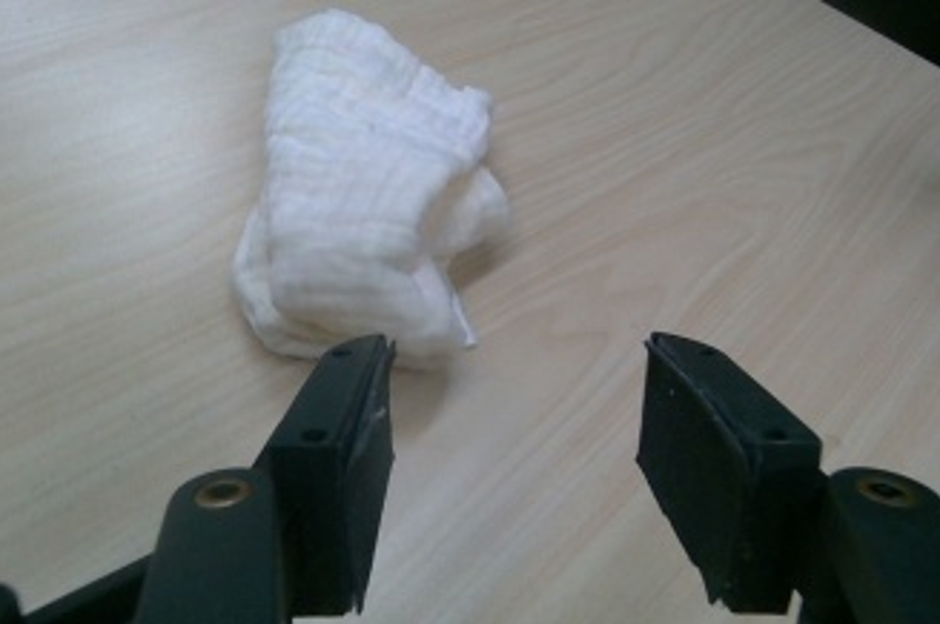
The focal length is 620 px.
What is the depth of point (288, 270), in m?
0.182
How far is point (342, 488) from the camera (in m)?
0.072
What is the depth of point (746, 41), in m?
0.426
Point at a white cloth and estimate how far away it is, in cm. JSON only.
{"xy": [379, 193], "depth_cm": 19.3}
